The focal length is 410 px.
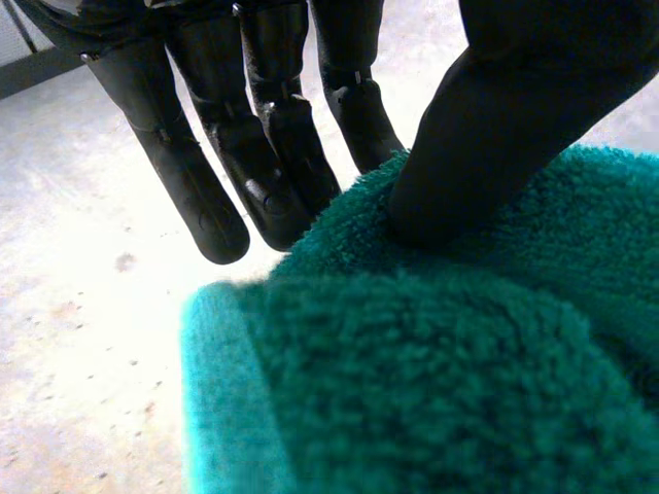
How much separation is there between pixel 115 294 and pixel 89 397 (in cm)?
19.3

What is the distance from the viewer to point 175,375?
2.225 feet

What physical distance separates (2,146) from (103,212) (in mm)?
378

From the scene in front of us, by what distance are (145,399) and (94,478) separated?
0.396ft

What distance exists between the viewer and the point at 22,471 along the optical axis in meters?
0.585

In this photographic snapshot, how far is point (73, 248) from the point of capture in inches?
32.37

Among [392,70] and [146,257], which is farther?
[392,70]

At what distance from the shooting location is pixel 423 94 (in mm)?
1194

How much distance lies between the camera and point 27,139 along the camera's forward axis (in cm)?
101.8

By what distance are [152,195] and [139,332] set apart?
346 millimetres

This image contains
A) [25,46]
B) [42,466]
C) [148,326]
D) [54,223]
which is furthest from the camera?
[25,46]

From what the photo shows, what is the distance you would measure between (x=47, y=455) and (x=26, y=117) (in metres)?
0.900

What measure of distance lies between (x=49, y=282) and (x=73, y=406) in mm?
263

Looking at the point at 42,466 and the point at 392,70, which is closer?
the point at 42,466

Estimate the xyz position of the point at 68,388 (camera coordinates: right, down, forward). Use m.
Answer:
(-0.429, 0.227, 0.656)

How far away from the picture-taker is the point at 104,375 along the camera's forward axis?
26.46 inches

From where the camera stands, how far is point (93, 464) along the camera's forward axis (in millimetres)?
593

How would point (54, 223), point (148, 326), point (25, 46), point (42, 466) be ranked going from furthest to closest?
point (25, 46) → point (54, 223) → point (148, 326) → point (42, 466)

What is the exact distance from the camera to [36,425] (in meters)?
0.622

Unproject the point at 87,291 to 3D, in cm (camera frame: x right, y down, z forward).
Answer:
(-46.3, 7.9, 76.3)

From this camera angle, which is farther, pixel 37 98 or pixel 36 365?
pixel 37 98

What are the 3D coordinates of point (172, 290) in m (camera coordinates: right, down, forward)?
(-0.303, 0.077, 0.774)

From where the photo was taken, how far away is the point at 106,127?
106.0cm
